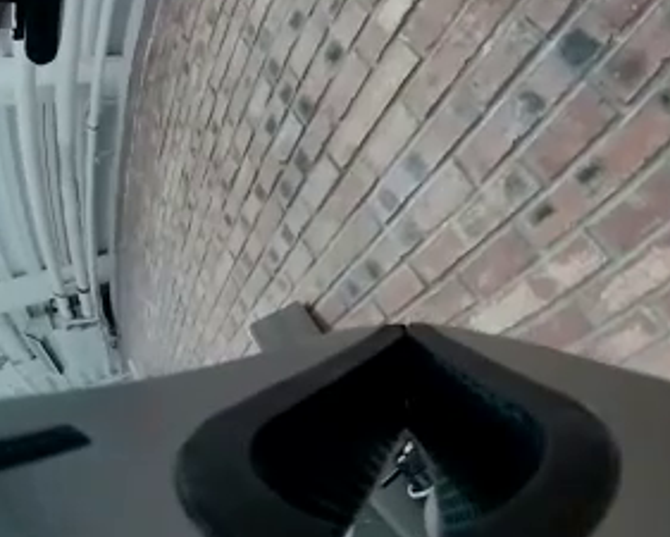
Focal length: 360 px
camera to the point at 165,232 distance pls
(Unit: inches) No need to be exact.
54
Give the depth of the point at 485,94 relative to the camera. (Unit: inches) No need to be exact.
14
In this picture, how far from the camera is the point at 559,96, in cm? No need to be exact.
30
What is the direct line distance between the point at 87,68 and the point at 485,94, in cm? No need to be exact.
161
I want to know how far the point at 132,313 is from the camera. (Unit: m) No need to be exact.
2.49
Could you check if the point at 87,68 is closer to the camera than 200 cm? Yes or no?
yes
